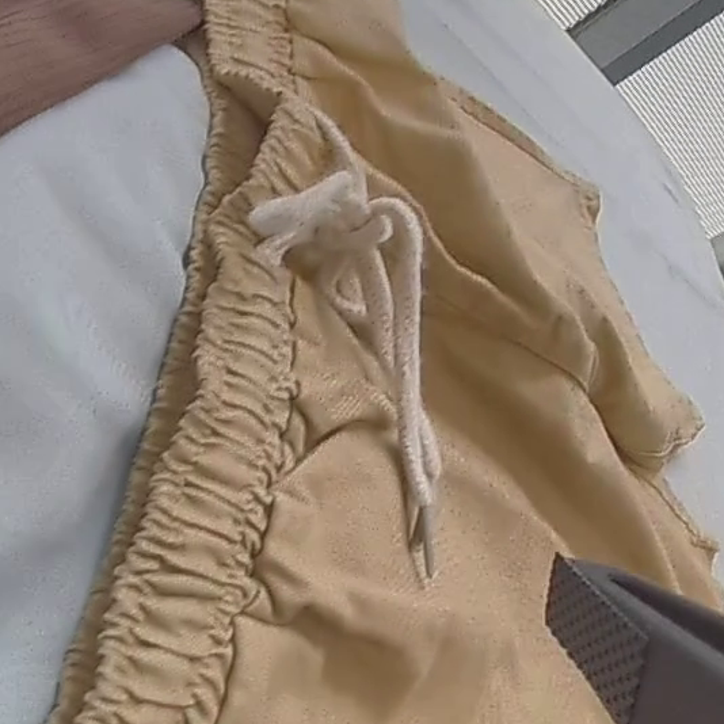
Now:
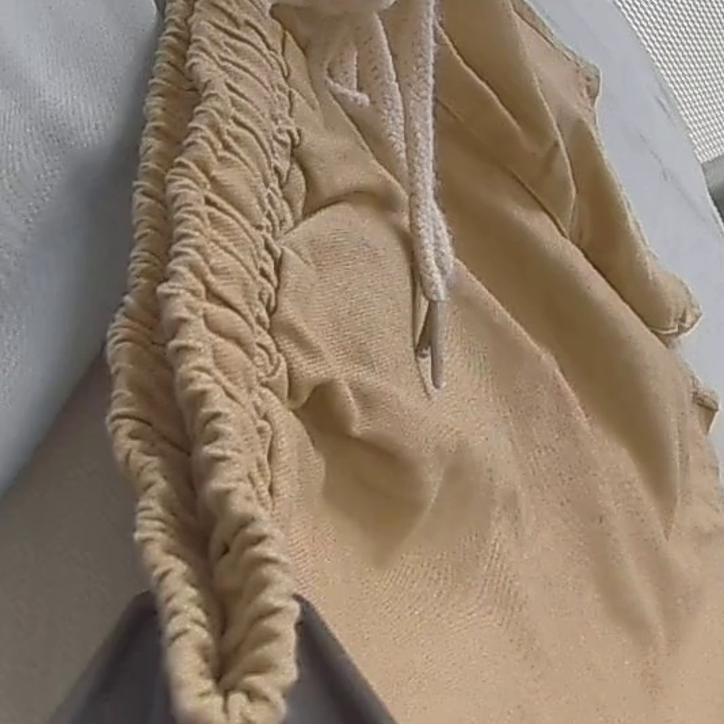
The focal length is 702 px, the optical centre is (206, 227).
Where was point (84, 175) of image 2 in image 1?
[138, 448]
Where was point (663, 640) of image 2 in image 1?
out of view
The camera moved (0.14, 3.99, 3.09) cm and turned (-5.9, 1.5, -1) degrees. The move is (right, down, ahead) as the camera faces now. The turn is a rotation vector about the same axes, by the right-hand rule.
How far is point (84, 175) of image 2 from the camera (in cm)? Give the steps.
Same point in image 1: (138, 448)
Lens distortion: small
Without the rotation = (138, 448) rotated by (5.9, -1.5, 1) degrees = (118, 370)
Shift in y = 370 − 175 = 195 px
Pixels from centre = 370 − 227 = 143 px
Depth = (focal length × move down − pixels from centre × move ahead) ÷ shift = (702 × 3.99 − 143 × 3.09) ÷ 195 = (2800.98 − 441.87) ÷ 195 = 2359.11 ÷ 195 = 12.1 cm
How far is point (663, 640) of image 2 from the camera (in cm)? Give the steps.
Same point in image 1: out of view, so can't triangulate
Depth by eye ≈ 24.8 cm
